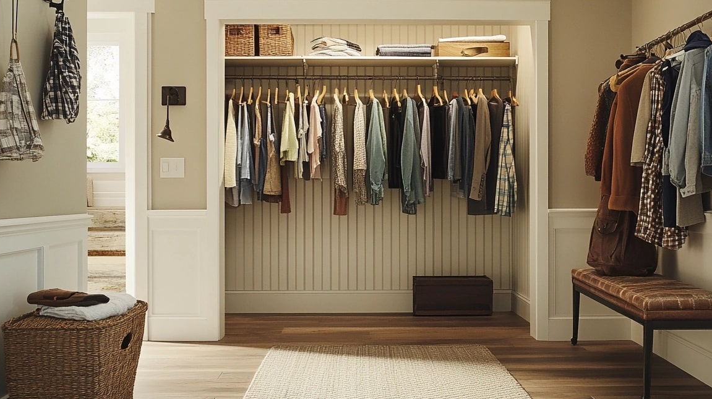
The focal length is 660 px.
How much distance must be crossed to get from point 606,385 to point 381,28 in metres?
3.19

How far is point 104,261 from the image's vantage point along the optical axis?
16.7 ft

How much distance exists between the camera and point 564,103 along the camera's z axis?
424 cm

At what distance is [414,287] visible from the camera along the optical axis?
16.5 ft

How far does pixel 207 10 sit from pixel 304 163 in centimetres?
128

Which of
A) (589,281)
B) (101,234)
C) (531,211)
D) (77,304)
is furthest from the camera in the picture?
(101,234)

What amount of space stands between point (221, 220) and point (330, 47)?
1.51 meters

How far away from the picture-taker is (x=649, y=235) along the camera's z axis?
315 centimetres

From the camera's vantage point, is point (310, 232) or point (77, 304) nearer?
point (77, 304)

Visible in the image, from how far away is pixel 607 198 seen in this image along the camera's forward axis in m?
3.69

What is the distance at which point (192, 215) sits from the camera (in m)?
4.30

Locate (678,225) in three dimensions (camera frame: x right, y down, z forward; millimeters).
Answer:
(1502, 121, 3026)

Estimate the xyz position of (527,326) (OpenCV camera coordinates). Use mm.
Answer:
(1206, 888, 4610)

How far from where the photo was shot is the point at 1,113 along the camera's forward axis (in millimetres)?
2406

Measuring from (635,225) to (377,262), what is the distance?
87.5 inches

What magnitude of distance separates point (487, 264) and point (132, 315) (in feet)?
10.7

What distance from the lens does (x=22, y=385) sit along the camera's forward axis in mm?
2426

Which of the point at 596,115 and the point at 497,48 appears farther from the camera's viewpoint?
the point at 497,48

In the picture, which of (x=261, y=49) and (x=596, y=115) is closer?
(x=596, y=115)

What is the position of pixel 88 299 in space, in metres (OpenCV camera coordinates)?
(-1.01, 0.38, 2.54)

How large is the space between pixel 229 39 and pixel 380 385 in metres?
2.85

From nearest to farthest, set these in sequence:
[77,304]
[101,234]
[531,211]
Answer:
1. [77,304]
2. [531,211]
3. [101,234]

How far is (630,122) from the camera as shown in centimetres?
340
